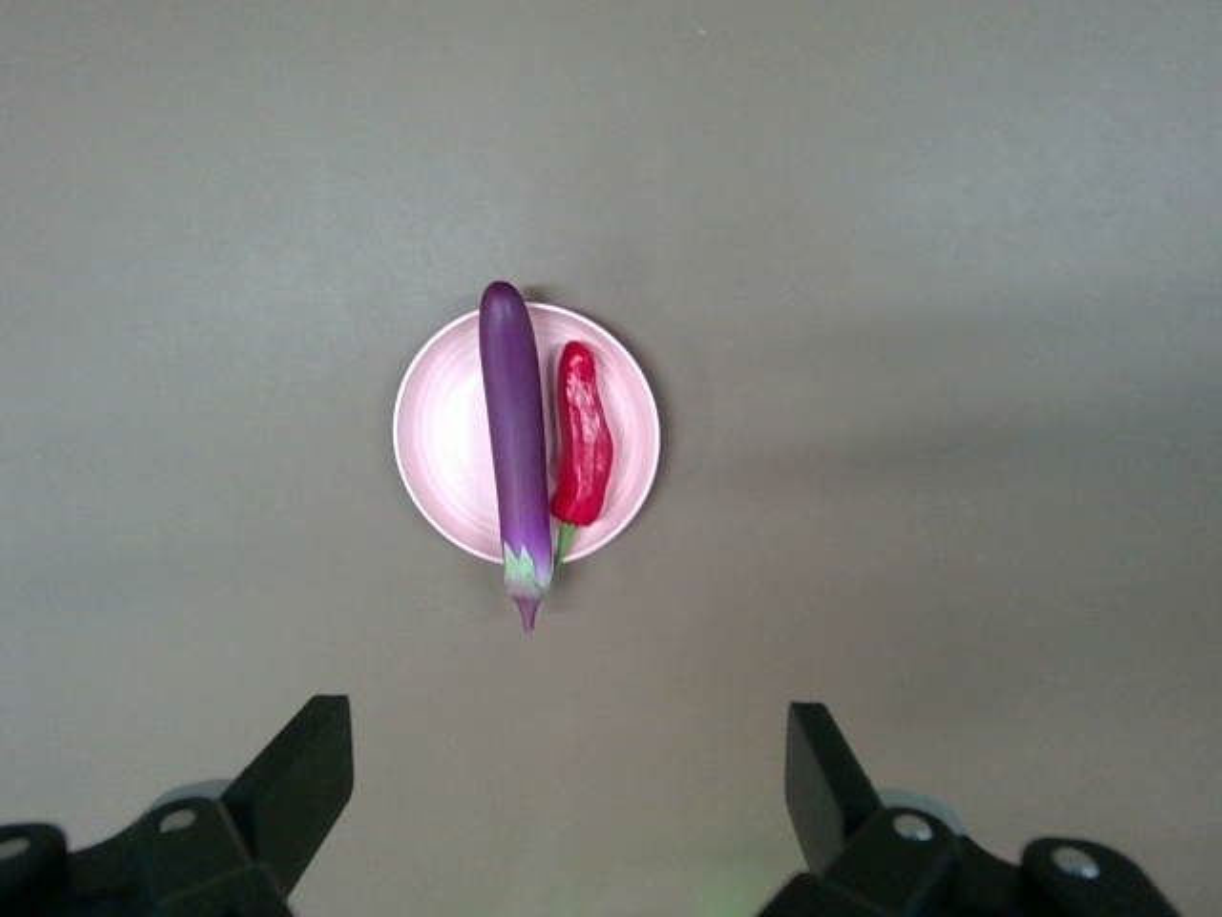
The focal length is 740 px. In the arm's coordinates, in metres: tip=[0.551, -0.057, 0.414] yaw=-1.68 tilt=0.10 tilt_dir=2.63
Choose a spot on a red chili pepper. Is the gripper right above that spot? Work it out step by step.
Red chili pepper: at (587, 449)
Going straight down, the gripper lands at: (624, 452)
Error right in the image ≈ -0.025 m
Error up in the image ≈ 0.008 m
Image right, in the arm's axes = (cos(yaw), sin(yaw)) = (cos(-1.68), sin(-1.68)) = (-0.109, -0.994)
Image up, in the arm's axes = (-sin(yaw), cos(yaw)) = (0.994, -0.109)
Move = error right * image right + error up * image up = -0.025 * (-0.109, -0.994) + 0.008 * (0.994, -0.109) = (0.011, 0.024) m
New position = tip + move = (0.551, -0.057) + (0.011, 0.024) = (0.562, -0.033) m
Length of the move = sqrt(0.011^2 + 0.024^2) = 0.026 m
Lined up (within 0.02 m)? 0.026 >= 0.02, so no
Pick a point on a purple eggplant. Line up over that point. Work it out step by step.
Purple eggplant: at (506, 335)
Going straight down, the gripper lands at: (624, 452)
Error right in the image ≈ -0.075 m
Error up in the image ≈ 0.089 m
Image right, in the arm's axes = (cos(yaw), sin(yaw)) = (cos(-1.68), sin(-1.68)) = (-0.109, -0.994)
Image up, in the arm's axes = (-sin(yaw), cos(yaw)) = (0.994, -0.109)
Move = error right * image right + error up * image up = -0.075 * (-0.109, -0.994) + 0.089 * (0.994, -0.109) = (0.097, 0.065) m
New position = tip + move = (0.551, -0.057) + (0.097, 0.065) = (0.648, 0.008) m
Length of the move = sqrt(0.097^2 + 0.065^2) = 0.117 m
Lined up already (within 0.02 m)? 0.117 >= 0.02, so no
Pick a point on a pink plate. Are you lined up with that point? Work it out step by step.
Pink plate: at (443, 449)
Going straight down, the gripper lands at: (624, 452)
Error right in the image ≈ -0.138 m
Error up in the image ≈ 0.004 m
Image right, in the arm's axes = (cos(yaw), sin(yaw)) = (cos(-1.68), sin(-1.68)) = (-0.109, -0.994)
Image up, in the arm's axes = (-sin(yaw), cos(yaw)) = (0.994, -0.109)
Move = error right * image right + error up * image up = -0.138 * (-0.109, -0.994) + 0.004 * (0.994, -0.109) = (0.019, 0.137) m
New position = tip + move = (0.551, -0.057) + (0.019, 0.137) = (0.570, 0.080) m
Length of the move = sqrt(0.019^2 + 0.137^2) = 0.138 m
Lined up (within 0.02 m)? 0.138 >= 0.02, so no
